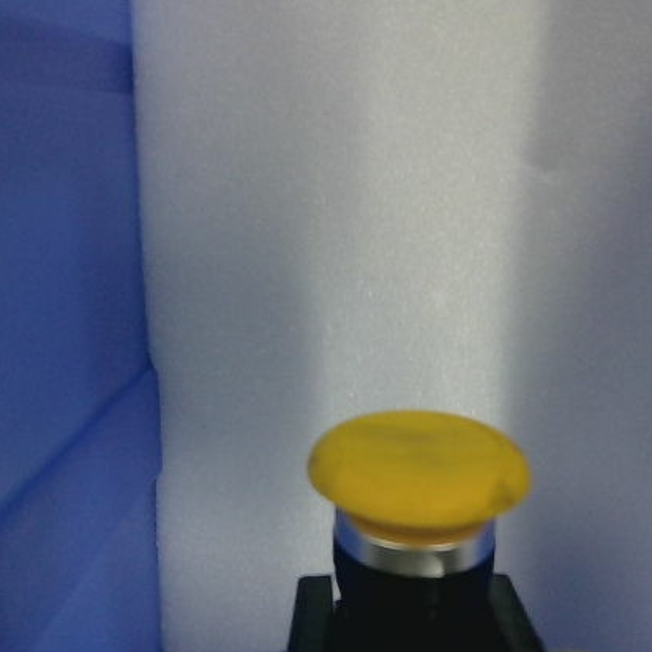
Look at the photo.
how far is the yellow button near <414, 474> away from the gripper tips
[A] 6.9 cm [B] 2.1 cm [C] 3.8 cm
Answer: [C] 3.8 cm
